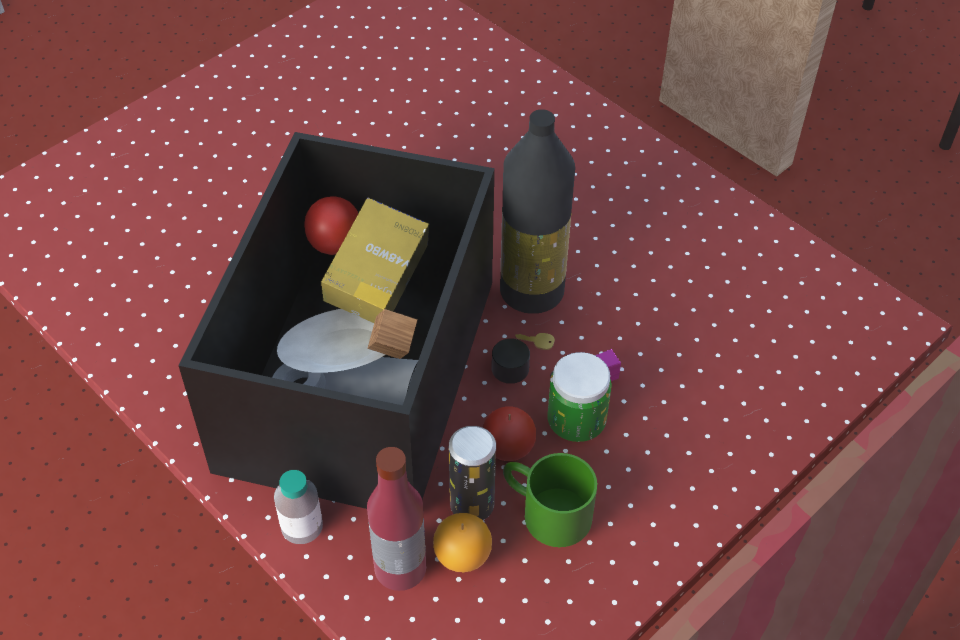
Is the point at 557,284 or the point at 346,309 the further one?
the point at 557,284

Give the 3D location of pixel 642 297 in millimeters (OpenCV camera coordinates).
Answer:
(220, -31, 1744)

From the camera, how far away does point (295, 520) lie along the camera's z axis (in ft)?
4.799

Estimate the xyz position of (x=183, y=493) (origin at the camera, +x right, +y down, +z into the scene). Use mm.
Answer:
(-570, 333, 2471)

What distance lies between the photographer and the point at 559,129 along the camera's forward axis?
1.951 metres

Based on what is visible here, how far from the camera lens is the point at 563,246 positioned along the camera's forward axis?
1646mm

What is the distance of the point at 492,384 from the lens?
5.420ft

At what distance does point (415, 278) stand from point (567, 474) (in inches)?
15.25

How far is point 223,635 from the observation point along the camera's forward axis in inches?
90.12

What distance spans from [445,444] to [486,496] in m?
0.130

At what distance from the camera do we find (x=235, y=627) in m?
2.299

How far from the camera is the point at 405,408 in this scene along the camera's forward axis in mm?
1361

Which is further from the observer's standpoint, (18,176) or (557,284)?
(18,176)

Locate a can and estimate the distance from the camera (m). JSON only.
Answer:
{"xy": [472, 471], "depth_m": 1.432}

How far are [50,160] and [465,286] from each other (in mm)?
739

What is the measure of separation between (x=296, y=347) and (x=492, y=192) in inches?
12.20

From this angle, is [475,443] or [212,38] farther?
[212,38]

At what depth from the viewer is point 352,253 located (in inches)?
61.13
